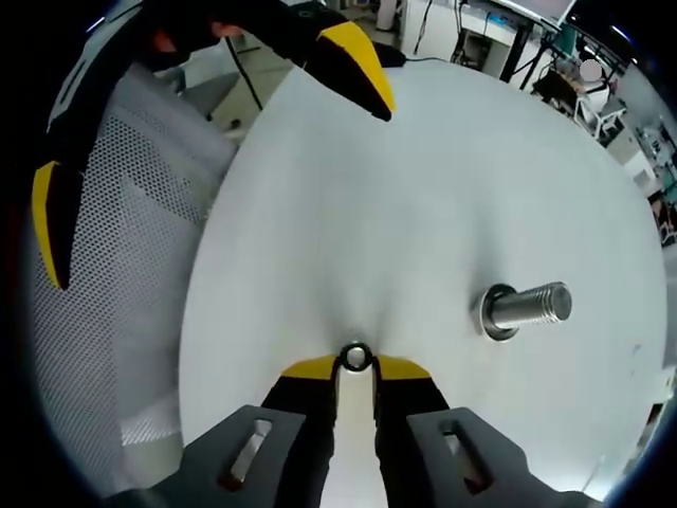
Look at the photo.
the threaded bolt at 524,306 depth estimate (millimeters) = 82
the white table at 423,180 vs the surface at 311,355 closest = surface at 311,355
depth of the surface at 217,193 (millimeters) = 169
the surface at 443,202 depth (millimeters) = 152
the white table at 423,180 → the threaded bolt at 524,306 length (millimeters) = 115
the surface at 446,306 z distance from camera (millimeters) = 130
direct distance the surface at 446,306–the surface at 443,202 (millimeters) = 75
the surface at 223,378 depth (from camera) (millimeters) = 120
